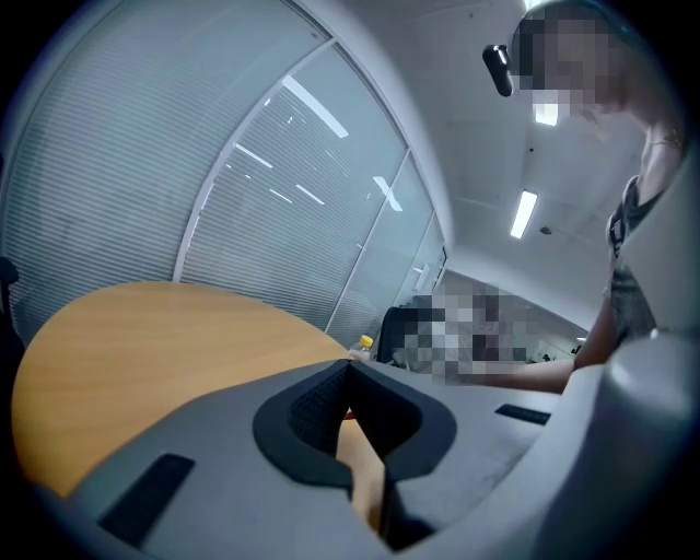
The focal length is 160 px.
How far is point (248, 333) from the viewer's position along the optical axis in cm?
51.7

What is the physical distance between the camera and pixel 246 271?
2.595 feet

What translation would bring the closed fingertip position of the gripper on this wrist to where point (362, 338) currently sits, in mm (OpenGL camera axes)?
(32, -131, -401)

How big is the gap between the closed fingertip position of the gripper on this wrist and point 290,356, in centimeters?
49.3

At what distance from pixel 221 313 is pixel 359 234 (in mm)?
1048

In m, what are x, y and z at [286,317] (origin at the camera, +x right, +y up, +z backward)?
(-0.322, -0.185, -0.788)

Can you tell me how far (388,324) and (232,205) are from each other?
36.01 inches

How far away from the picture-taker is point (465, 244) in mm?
3479

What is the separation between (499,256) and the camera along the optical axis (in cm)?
303.7

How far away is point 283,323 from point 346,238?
74.5 cm

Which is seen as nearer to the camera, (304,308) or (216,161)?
(216,161)

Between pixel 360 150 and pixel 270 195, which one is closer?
pixel 270 195

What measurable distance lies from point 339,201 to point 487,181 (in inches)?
110.81

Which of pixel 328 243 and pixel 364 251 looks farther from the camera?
pixel 364 251

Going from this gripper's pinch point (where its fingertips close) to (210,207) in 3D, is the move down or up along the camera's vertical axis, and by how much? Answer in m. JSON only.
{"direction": "up", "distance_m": 0.377}

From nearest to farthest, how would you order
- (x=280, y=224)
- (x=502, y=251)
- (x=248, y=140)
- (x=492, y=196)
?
1. (x=248, y=140)
2. (x=280, y=224)
3. (x=492, y=196)
4. (x=502, y=251)

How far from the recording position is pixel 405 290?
2324 mm

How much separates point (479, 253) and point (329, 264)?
12.689 ft

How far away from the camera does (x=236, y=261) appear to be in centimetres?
73.7

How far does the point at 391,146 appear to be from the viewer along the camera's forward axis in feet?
3.687

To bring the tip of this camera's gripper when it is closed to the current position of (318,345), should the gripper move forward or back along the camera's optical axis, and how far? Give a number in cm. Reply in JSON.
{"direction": "forward", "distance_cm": 57.1}

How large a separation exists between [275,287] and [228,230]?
0.415 m

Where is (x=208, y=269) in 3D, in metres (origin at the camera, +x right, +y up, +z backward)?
(-0.678, 0.054, -0.649)

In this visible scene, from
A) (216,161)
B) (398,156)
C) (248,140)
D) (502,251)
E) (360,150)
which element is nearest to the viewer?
(216,161)

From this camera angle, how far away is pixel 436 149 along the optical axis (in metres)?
1.618

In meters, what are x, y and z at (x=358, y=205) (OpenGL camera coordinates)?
(0.058, 0.554, -1.142)

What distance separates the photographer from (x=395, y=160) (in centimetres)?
122.2
